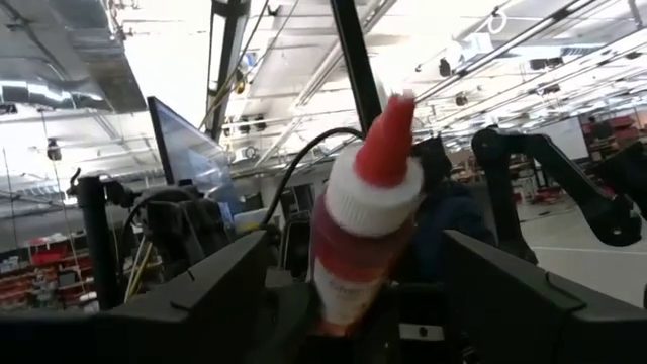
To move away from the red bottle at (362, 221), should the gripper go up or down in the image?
down
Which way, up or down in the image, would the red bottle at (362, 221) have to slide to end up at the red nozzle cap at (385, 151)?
up
